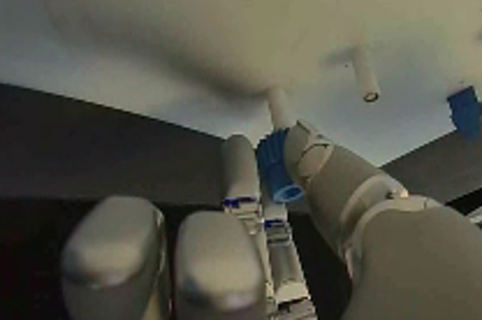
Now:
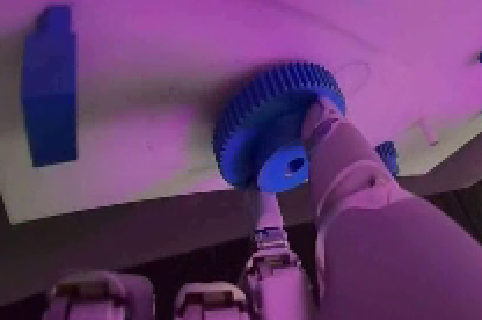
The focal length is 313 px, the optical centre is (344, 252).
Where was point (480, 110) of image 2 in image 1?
[445, 93]
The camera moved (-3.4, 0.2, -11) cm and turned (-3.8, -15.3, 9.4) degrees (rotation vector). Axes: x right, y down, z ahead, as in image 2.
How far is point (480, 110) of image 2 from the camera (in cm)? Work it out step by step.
Match in image 1: (445, 93)
Lens distortion: too large to triangulate
Depth by eye ~ 26.2 cm
